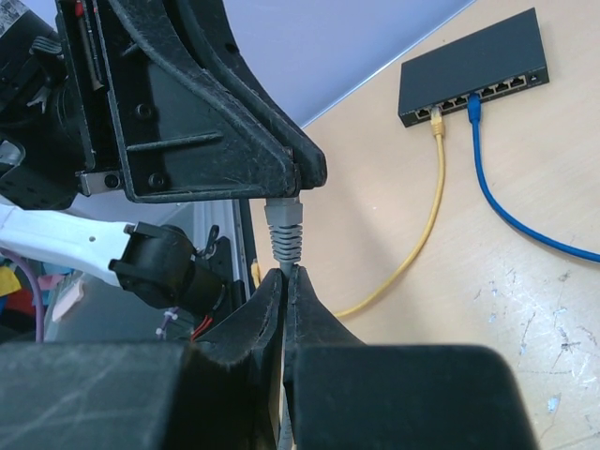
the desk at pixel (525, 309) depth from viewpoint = 11.5 inches
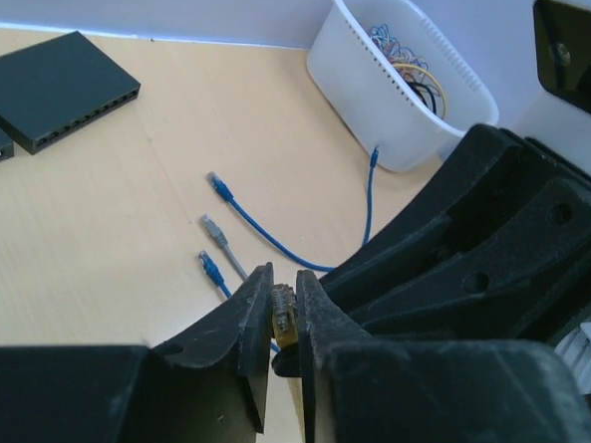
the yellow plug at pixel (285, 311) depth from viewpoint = 5.5 inches
